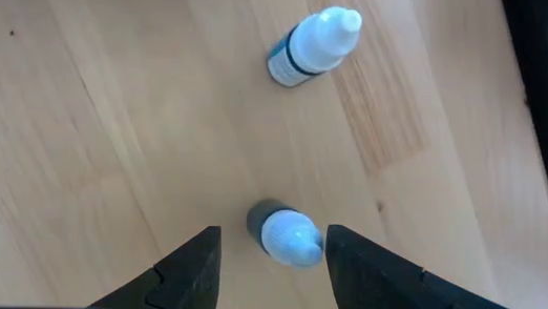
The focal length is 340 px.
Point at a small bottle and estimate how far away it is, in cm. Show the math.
Location: (312, 48)
Opposite edges: (299, 23), (333, 67)
Span in pixels = √((333 - 299)² + (67 - 23)²) = 56 px
Real span ≈ 1.9 cm
Distance from the camera = focal length · real span / span in pixels = 340 · 1.9 / 56 = 11.5 cm
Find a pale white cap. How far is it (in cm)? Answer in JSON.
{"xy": [291, 237], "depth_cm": 11.7}
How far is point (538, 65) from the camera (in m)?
0.166
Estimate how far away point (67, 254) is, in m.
0.131
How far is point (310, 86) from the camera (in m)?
0.145
